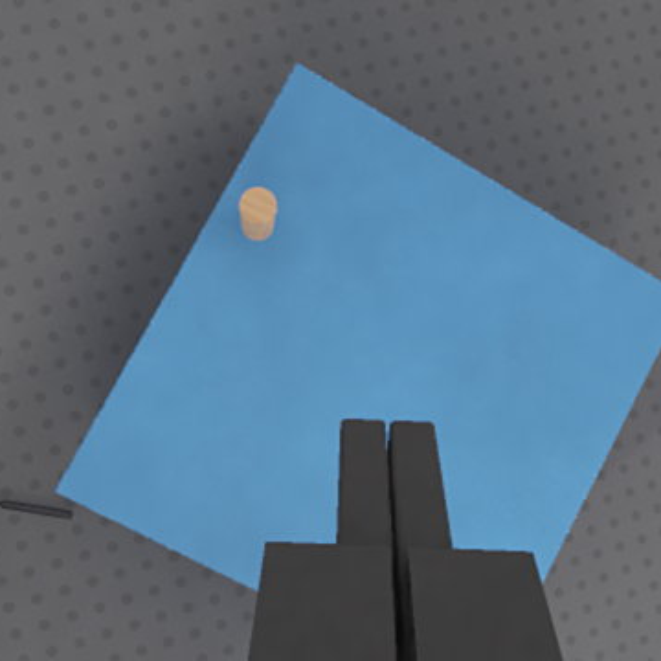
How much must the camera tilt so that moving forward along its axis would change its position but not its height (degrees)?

83 degrees

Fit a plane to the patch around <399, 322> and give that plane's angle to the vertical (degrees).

90 degrees

